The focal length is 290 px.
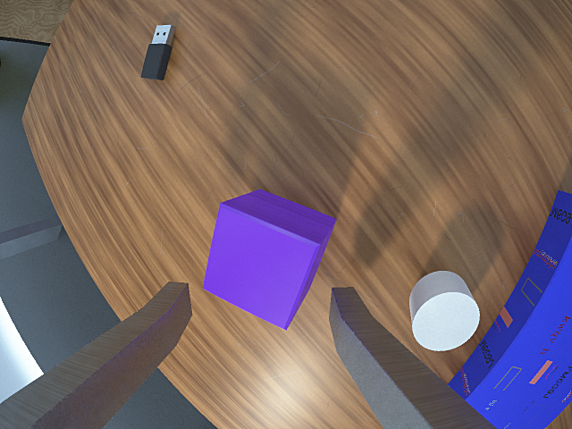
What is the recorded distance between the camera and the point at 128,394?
0.07m

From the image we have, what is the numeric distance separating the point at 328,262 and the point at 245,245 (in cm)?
4.9

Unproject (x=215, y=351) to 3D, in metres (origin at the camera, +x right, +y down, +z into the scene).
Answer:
(-0.046, 0.091, 0.170)

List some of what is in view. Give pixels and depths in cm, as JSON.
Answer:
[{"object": "plug", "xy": [158, 53], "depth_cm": 12.8}, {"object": "cylinder", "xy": [442, 311], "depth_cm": 9.8}, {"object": "block", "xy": [266, 254], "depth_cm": 9.8}, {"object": "box", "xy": [528, 339], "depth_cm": 8.4}]

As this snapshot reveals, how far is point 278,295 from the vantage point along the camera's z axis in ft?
0.33

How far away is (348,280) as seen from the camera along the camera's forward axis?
5.15 inches

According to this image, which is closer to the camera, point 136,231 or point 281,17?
point 281,17

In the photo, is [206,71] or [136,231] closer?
[206,71]

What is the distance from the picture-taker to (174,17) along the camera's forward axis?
0.423 ft

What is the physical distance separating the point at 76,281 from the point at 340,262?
1.80 m

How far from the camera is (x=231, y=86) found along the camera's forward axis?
12.8 cm

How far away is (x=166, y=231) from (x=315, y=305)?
9.5cm

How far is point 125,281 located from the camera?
185mm

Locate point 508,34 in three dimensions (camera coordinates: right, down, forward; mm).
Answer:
(99, -80, 81)

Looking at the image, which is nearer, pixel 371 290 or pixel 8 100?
pixel 371 290

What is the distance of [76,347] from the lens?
161.7cm

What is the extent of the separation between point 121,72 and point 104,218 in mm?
103

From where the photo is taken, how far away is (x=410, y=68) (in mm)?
101
